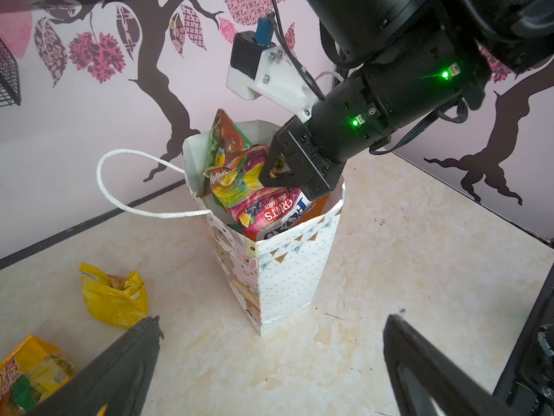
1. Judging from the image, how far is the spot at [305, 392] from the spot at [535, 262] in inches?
22.6in
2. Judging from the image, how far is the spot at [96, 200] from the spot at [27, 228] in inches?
5.3in
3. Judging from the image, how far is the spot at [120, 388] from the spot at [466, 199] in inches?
31.9in
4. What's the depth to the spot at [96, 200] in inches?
21.8in
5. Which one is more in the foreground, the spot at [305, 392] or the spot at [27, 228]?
the spot at [305, 392]
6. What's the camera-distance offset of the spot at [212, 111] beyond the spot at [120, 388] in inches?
21.7in
